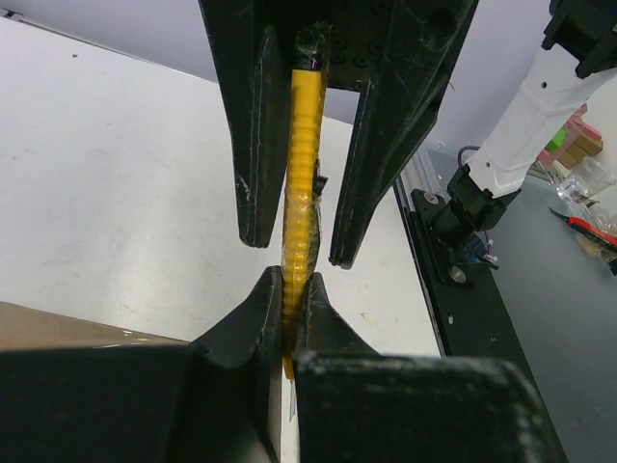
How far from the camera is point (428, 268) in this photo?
1.891ft

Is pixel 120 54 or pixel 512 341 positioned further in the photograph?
pixel 120 54

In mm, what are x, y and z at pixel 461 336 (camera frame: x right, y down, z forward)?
(213, 138, 520)

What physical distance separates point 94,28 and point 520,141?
69.0 centimetres

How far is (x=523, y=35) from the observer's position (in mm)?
676

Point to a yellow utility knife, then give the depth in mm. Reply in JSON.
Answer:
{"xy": [304, 164], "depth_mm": 119}

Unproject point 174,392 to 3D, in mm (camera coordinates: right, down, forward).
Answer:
(-11, 13, 31)

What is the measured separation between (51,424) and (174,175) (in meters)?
0.505

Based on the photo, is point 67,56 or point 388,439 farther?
point 67,56

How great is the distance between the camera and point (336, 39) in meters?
0.124

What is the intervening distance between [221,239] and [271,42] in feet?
1.232

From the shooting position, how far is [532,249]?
731mm

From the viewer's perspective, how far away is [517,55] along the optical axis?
706 mm

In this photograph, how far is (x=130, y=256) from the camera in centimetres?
40.8

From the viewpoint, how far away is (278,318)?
95mm

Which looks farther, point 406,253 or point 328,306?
point 406,253

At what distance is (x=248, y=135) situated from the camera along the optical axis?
116 mm

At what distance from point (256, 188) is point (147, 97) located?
53.9cm
